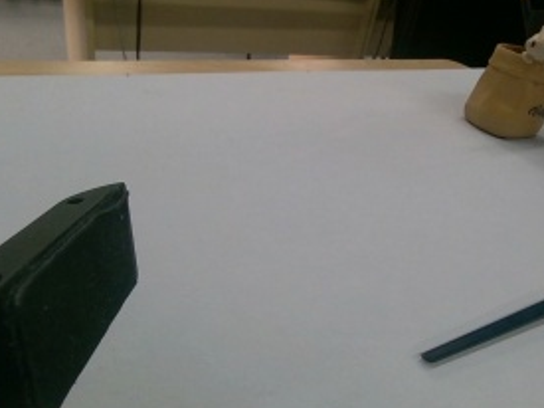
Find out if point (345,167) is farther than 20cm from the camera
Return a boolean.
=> true
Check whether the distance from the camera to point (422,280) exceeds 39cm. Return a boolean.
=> false
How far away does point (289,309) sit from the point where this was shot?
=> 19.6cm or so.
